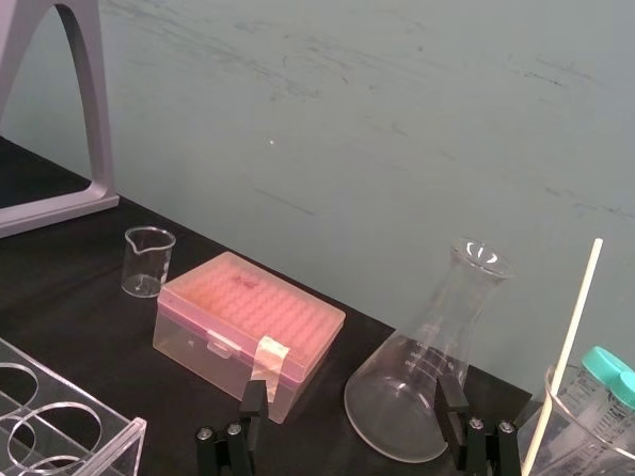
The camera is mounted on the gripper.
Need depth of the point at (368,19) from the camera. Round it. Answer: About 23 inches
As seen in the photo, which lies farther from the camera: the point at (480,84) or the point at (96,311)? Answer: The point at (480,84)
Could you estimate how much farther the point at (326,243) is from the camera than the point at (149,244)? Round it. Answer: About 14 inches
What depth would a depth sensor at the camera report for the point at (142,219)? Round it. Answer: About 18 inches
